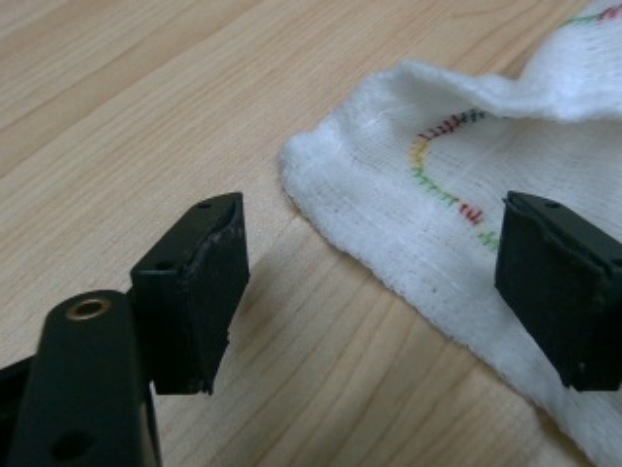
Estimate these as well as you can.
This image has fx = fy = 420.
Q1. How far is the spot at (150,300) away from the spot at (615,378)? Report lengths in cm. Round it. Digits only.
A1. 8

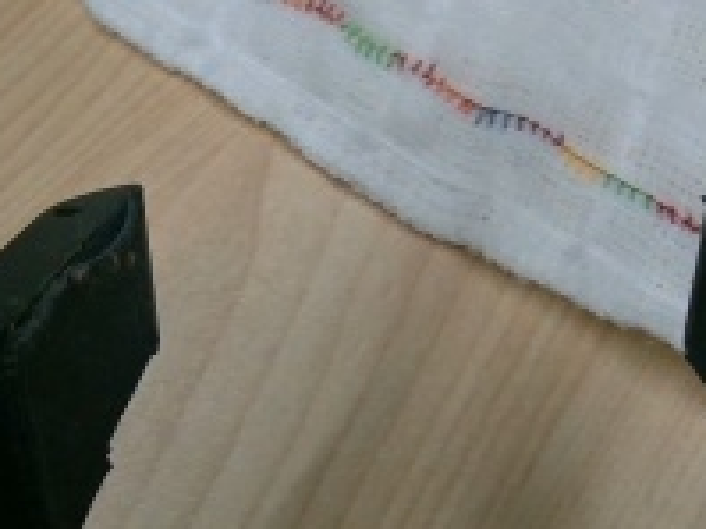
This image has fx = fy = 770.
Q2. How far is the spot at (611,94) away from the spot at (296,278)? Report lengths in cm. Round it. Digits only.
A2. 8

